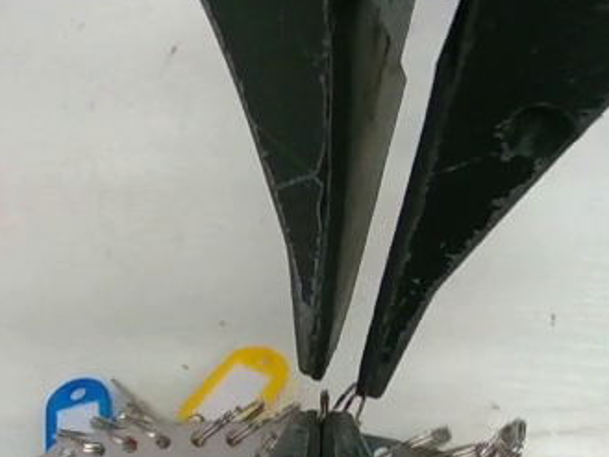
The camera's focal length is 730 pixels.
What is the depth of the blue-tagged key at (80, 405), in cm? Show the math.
True size ≈ 2.3 cm
Edges: (45, 420), (109, 394)
Apparent size = √((109 − 45)² + (420 − 394)²) = 69 px
Distance from the camera = focal length × true size / apparent size = 730 × 2.3 / 69 = 24.3 cm
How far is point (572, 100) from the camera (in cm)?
7.8
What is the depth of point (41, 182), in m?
0.297
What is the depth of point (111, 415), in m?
0.245
